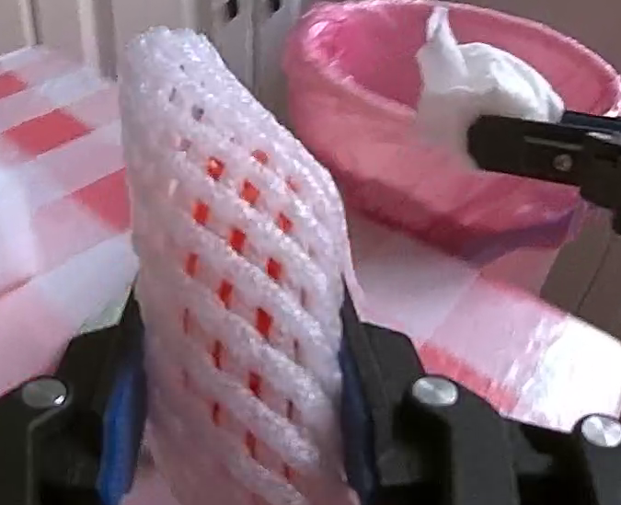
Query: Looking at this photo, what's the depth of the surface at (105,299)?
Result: 27 cm
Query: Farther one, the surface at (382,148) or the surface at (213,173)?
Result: The surface at (382,148)
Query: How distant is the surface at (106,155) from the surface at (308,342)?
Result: 32 cm
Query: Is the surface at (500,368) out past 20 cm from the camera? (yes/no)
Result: Yes
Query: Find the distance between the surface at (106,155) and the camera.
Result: 37 cm
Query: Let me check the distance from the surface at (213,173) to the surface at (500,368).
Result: 21 cm
